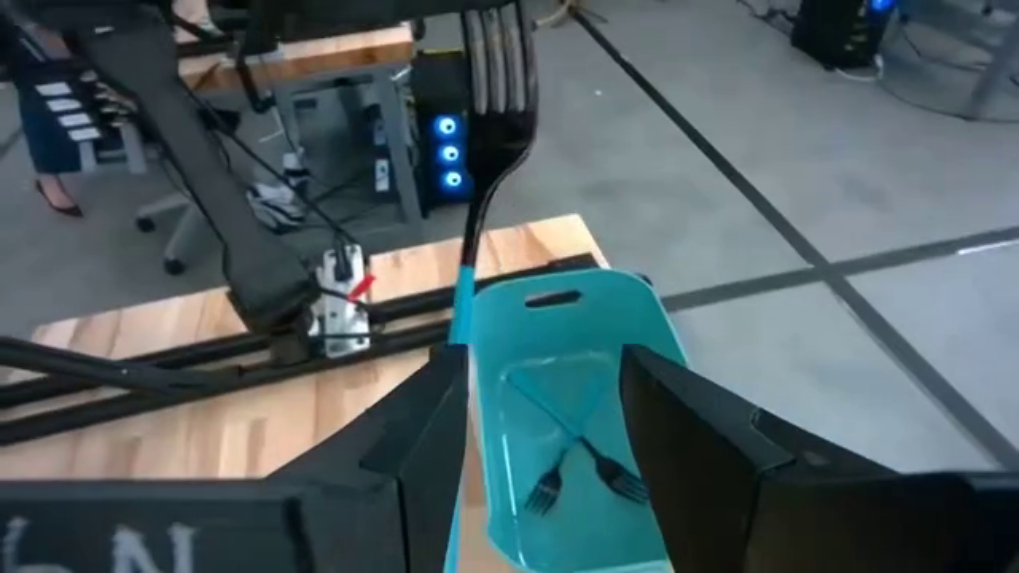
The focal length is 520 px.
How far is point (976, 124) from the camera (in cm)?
245.1
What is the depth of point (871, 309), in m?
1.689
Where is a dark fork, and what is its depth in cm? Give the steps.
Position in the image: (543, 498)
Endpoints: (535, 513), (567, 449)
Span in the image = √((567 - 535)² + (513 - 449)²) = 72 px
Physical span ≈ 6.9 cm
Depth = focal length · physical span / span in the image = 520 · 6.9 / 72 = 49.8 cm
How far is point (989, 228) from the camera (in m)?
1.934
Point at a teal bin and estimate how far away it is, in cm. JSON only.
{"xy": [558, 320], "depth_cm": 55.9}
